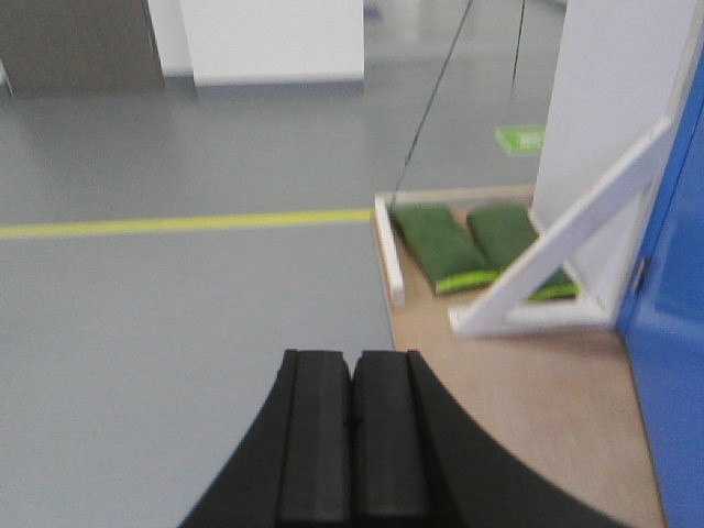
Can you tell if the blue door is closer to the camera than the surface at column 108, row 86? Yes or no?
Yes.
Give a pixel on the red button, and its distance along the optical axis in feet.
Not in view.
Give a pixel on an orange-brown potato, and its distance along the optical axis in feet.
No orange-brown potato in this image.
